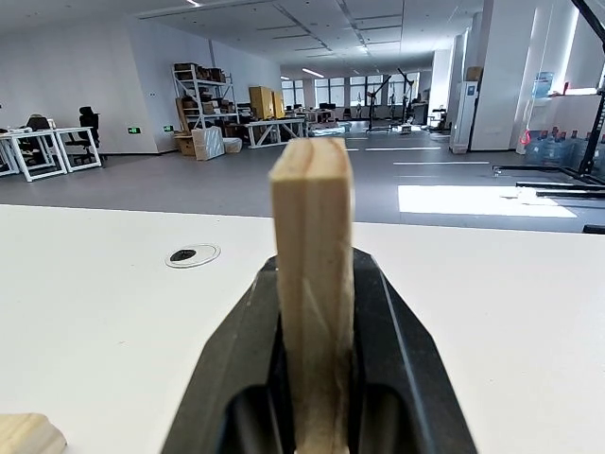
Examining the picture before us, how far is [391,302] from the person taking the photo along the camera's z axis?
0.213 ft

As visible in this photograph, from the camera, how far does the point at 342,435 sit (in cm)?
6.6

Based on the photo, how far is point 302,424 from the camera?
0.213 ft

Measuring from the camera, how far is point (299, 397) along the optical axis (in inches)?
2.46

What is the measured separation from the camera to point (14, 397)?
0.160m

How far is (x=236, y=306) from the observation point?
65 mm

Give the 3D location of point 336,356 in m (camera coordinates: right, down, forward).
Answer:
(0.005, 0.024, 0.059)

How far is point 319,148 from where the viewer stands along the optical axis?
0.065 meters

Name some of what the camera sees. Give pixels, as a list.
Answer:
- pale flat wooden bar [311,217]

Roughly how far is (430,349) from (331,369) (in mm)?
20

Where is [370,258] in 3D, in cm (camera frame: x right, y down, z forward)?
(1.5, 0.5, 7.7)

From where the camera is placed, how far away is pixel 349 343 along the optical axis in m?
0.058
